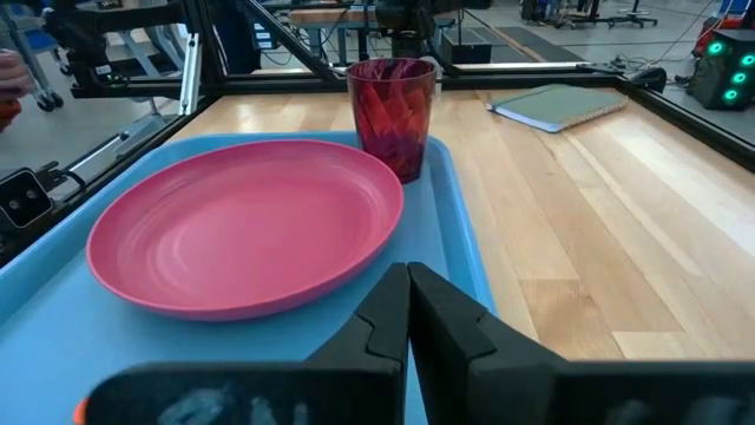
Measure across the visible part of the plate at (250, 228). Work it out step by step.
Real size ~ 24.0 cm
Edge pixels: (90, 265), (402, 197)
Apparent size = sqrt((402 - 90)**2 + (265 - 197)**2) = 319 px
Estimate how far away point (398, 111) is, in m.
0.369
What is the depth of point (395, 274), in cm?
9.5
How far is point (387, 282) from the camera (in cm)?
8.9
